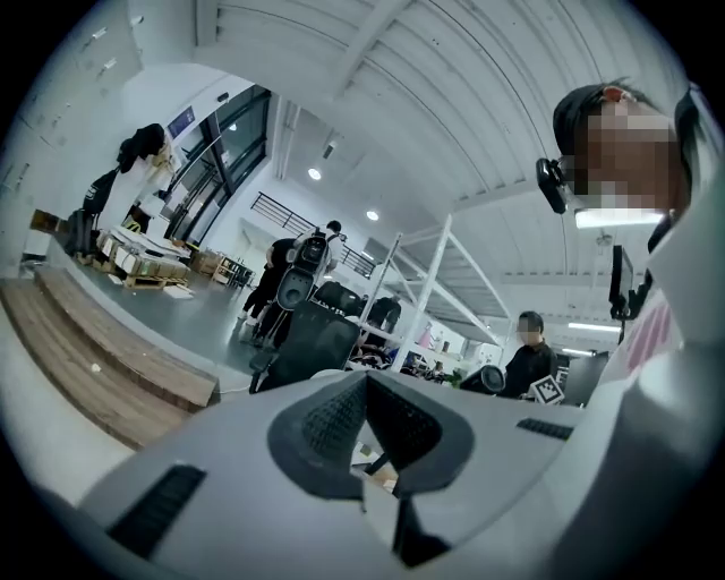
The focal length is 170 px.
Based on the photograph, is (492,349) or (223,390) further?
(492,349)

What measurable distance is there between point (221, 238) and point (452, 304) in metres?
6.386

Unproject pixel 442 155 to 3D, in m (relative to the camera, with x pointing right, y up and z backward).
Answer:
(0.825, 1.389, -1.407)

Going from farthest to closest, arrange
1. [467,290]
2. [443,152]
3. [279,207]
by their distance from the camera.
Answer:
[279,207] > [467,290] > [443,152]

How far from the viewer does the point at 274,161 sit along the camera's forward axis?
4.695 meters

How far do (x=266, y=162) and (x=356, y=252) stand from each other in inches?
189.92

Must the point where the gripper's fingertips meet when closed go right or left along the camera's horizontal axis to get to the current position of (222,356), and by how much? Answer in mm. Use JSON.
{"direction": "left", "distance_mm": 1114}

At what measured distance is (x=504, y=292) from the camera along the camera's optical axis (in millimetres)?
3062

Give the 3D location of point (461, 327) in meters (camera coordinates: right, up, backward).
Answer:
(1.153, -0.463, -1.801)

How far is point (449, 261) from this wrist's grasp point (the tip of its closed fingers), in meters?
1.597

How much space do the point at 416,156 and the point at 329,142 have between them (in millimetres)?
3706

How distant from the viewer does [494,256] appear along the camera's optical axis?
7.994 ft

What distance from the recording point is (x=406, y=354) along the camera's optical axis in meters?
0.925

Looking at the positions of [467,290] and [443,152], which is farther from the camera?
[467,290]

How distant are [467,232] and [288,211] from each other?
242.94 inches

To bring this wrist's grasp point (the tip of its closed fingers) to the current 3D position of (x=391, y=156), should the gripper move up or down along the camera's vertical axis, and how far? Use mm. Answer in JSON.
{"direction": "up", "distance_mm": 1466}

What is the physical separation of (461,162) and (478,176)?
0.793 ft

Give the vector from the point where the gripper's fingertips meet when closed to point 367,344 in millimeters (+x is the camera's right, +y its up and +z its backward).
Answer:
(56, -770, -2289)

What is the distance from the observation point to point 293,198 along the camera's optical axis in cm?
599.3

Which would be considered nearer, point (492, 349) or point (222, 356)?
point (222, 356)

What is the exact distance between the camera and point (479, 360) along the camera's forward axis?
182.3 cm

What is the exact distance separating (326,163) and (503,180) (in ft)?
16.649

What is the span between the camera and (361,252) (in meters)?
7.320

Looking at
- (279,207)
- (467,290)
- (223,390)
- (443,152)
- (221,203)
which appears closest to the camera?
(223,390)

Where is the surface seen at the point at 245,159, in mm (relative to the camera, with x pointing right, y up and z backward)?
(-3459, 3808, -3645)

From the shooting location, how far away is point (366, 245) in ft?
24.546

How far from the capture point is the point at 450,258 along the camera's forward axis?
55.79 inches
